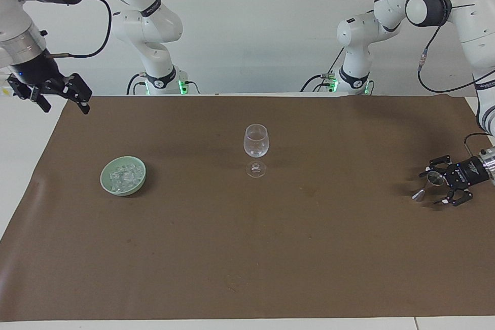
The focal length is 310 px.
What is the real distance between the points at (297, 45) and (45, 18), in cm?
132.4
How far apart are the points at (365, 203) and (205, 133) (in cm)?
60.1
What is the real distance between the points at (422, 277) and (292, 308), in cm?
36.8
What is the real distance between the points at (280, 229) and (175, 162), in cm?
42.0
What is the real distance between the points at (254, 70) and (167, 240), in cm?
130.6
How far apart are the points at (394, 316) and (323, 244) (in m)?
0.24
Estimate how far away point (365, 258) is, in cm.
87.9
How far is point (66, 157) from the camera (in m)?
1.05
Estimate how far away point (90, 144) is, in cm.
109.0
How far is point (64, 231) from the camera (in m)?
0.91
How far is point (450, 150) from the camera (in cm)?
110.9
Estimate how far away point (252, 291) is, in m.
0.82
